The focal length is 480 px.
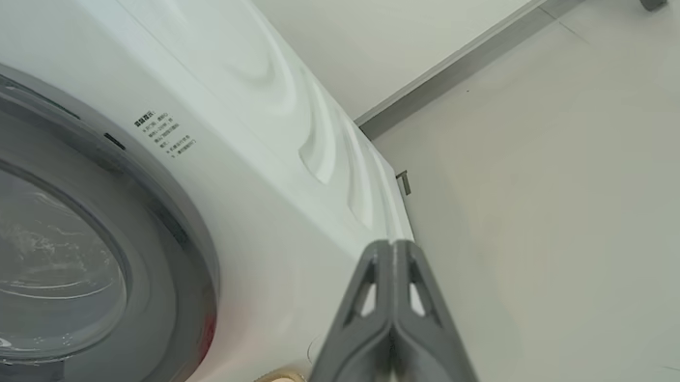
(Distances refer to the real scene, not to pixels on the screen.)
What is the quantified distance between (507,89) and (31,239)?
2.731 ft

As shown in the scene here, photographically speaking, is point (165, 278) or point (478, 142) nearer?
point (165, 278)

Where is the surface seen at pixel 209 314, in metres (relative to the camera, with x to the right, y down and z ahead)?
(-0.139, 0.132, 0.499)

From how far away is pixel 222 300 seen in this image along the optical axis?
53.0 centimetres

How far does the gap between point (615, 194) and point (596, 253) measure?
9.6cm

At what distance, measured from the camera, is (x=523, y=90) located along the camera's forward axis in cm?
91.7

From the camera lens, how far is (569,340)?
49.8 centimetres

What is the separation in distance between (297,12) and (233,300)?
0.676 meters

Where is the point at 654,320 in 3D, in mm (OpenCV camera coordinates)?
(327, 134, 454)

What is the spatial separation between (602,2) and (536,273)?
646 mm

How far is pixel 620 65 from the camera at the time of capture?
775 mm

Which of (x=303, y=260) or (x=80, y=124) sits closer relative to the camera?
(x=80, y=124)

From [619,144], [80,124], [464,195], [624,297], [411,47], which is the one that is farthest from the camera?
[411,47]

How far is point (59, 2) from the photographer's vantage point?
0.378 m

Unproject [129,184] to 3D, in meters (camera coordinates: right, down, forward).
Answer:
(-0.181, -0.004, 0.424)

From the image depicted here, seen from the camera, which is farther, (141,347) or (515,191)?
(515,191)

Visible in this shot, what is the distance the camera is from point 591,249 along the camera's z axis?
56.5 cm

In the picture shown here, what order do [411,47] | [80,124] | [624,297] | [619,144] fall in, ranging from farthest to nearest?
[411,47]
[619,144]
[624,297]
[80,124]

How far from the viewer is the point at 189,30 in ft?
1.708

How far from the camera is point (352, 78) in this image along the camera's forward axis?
107.9 centimetres

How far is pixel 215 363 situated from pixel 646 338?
1.620 feet

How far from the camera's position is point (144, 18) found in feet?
1.462

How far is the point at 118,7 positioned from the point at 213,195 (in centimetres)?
17.2
